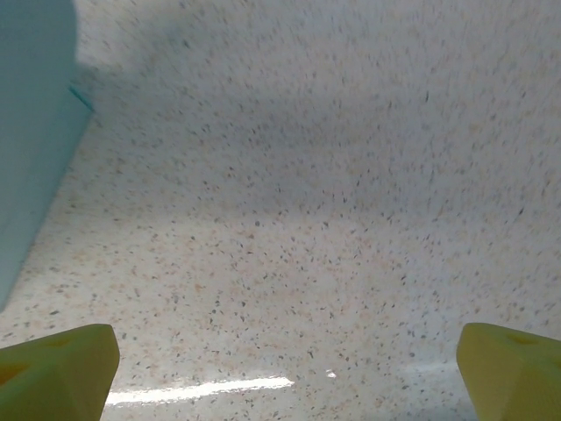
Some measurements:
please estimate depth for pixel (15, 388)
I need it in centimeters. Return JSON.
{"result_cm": 6.1}
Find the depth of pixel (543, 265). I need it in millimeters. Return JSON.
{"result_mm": 270}
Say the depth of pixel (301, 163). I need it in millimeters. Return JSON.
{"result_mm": 256}
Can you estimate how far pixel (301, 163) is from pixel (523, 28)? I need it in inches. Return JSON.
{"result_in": 9.0}
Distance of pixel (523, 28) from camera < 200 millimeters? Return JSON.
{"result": false}
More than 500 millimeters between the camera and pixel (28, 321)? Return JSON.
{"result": false}
